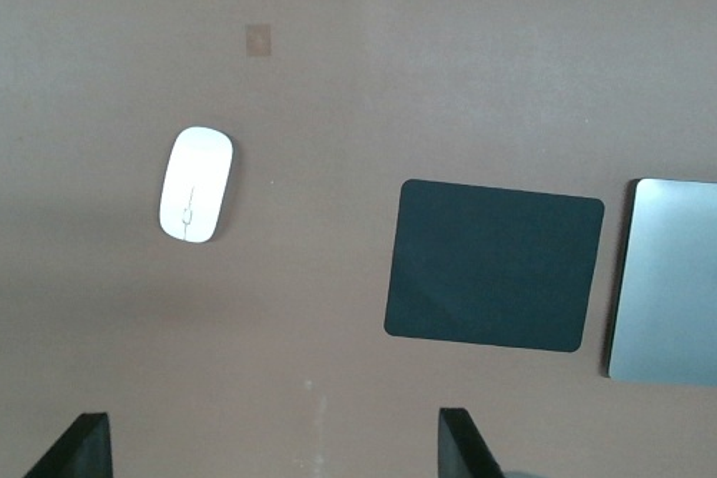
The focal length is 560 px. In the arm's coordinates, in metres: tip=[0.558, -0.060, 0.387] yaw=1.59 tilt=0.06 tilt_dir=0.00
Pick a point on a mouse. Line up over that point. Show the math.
Mouse: at (198, 169)
Going straight down, the gripper lands at: (302, 214)
Error right in the image ≈ -0.099 m
Error up in the image ≈ 0.048 m
Image right, in the arm's axes = (cos(yaw), sin(yaw)) = (cos(1.59), sin(1.59)) = (-0.019, 1.000)
Image up, in the arm's axes = (-sin(yaw), cos(yaw)) = (-1.000, -0.019)
Move = error right × image right + error up × image up = -0.099 × (-0.019, 1.000) + 0.048 × (-1.000, -0.019) = (-0.046, -0.100) m
Goal = tip + move = (0.558, -0.060) + (-0.046, -0.100) = (0.512, -0.160) m
Length of the move = √((-0.046)² + (-0.100)²) = 0.110 m
Lined up already (within 0.02 m)? 0.110 ≥ 0.02, so no
